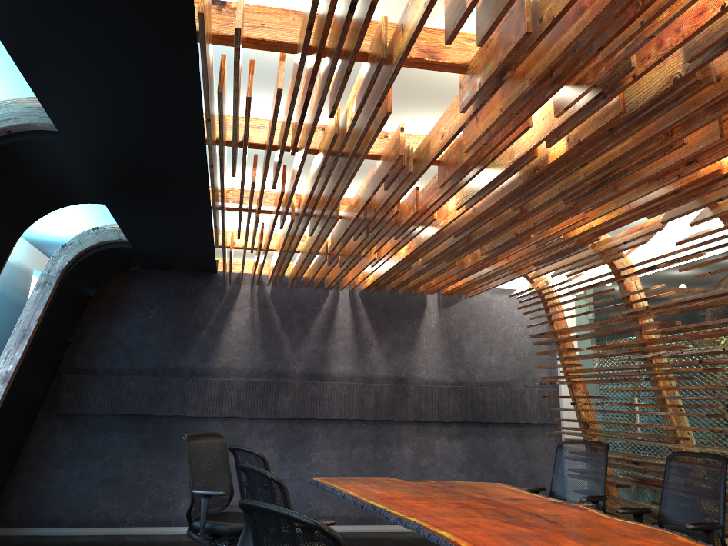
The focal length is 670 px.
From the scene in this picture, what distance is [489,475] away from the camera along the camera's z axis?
9279 millimetres

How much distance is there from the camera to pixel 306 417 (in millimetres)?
8934

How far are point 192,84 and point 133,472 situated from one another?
6.38 meters

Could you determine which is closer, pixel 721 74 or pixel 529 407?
pixel 721 74

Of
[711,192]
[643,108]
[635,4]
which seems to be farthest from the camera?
[711,192]

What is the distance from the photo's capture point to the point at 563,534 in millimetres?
4261

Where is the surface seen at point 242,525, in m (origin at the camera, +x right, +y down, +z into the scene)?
(-0.97, 1.99, 5.79)

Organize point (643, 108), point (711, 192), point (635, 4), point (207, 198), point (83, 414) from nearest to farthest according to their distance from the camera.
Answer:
point (635, 4) < point (643, 108) < point (711, 192) < point (207, 198) < point (83, 414)

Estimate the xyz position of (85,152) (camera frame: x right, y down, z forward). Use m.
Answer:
(-1.83, -0.79, 4.40)

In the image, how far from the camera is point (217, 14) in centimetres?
295

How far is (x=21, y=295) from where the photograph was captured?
389 inches

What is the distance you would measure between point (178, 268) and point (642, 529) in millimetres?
6138

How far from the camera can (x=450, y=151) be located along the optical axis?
431 cm

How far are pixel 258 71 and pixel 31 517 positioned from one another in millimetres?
6416

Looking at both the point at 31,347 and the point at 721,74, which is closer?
the point at 721,74

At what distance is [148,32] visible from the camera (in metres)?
2.84

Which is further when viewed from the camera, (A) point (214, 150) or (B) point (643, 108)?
(A) point (214, 150)

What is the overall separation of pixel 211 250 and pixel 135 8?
488 centimetres

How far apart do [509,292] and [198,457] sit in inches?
205

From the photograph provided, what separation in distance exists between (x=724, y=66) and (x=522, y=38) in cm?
112

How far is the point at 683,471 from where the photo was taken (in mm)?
5330

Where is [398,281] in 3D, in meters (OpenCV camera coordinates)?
(0.43, 0.10, 8.57)

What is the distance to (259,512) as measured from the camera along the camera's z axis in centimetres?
228
